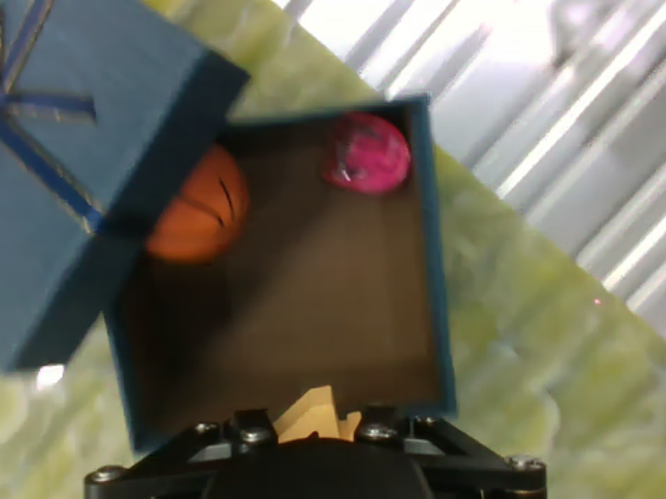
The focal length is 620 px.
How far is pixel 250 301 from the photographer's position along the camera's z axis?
1.159 feet

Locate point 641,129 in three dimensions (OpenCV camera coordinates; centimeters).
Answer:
(16.7, -6.5, 34.2)

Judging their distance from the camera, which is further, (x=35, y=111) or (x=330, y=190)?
(x=330, y=190)

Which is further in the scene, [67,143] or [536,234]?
[536,234]

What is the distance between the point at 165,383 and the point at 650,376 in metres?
0.277

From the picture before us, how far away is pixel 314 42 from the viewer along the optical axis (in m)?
0.331

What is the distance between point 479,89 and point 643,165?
0.327 ft

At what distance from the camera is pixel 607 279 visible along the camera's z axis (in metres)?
0.357

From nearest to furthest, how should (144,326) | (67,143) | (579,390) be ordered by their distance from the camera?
(67,143), (144,326), (579,390)

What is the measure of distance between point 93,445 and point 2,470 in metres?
0.059

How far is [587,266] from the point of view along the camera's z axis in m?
0.356

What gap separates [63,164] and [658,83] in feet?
0.979

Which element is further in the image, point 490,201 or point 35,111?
point 490,201

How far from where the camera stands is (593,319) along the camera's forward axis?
1.188 feet

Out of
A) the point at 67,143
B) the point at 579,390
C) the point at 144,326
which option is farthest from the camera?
the point at 579,390

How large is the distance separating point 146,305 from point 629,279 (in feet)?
0.883

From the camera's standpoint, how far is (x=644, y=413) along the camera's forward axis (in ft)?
1.227

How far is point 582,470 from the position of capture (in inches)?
14.95

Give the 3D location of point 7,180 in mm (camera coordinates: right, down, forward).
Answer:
(-129, -27, 249)

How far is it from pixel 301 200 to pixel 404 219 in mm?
57

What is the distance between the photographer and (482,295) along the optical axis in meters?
0.359

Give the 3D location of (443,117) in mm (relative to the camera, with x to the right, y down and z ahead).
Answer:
(60, -72, 339)

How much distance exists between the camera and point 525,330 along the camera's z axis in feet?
1.192
